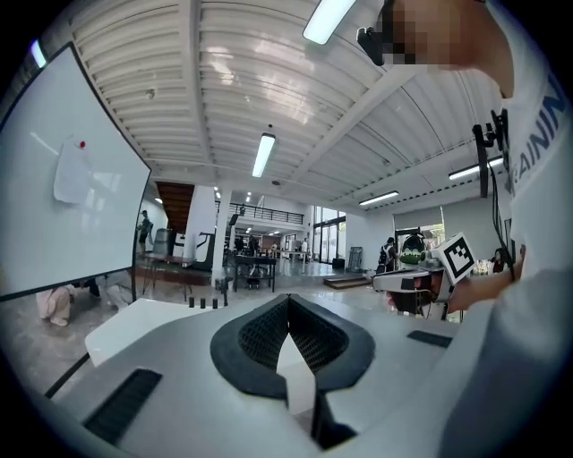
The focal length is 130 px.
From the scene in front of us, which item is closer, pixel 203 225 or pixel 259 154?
pixel 259 154

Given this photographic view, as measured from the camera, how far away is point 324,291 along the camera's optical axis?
11.889ft

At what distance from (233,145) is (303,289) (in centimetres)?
395.0

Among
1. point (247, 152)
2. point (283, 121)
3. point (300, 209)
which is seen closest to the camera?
point (283, 121)

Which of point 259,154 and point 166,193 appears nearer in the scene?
point 259,154

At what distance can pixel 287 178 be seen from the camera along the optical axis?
11.281ft

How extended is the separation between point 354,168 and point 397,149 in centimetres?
96.8

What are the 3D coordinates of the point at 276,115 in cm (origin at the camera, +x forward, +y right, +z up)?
(159.2, -16.5, 158.7)

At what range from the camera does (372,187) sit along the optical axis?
3230mm

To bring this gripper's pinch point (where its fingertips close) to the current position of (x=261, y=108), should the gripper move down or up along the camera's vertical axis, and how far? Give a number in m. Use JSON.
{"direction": "up", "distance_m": 1.676}

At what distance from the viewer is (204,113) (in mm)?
1445

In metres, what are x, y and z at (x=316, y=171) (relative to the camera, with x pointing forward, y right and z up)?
(2.991, 0.665, 1.326)

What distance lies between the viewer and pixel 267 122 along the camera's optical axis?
5.608 feet

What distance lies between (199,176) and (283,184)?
2.36 m

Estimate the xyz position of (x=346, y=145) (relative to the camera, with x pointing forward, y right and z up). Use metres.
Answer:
(2.026, 1.018, 1.431)

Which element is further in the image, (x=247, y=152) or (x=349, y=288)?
(x=349, y=288)

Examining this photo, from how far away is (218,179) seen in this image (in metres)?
3.40

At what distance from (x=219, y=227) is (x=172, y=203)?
2352 millimetres

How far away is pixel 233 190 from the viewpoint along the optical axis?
3.59m

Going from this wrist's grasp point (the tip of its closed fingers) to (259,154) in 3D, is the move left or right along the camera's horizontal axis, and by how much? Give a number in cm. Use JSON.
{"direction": "left", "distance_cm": 47.2}

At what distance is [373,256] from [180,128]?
681.0cm

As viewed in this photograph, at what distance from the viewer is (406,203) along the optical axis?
386.8 cm

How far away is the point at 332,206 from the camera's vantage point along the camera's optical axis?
465.5 cm

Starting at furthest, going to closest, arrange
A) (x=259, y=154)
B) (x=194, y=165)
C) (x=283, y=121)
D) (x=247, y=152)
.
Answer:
(x=194, y=165) → (x=247, y=152) → (x=259, y=154) → (x=283, y=121)

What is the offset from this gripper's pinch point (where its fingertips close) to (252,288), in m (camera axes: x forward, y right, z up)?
(3.261, -0.959, -1.556)

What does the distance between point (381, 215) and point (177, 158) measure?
266.79 inches

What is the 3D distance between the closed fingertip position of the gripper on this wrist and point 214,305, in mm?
1251
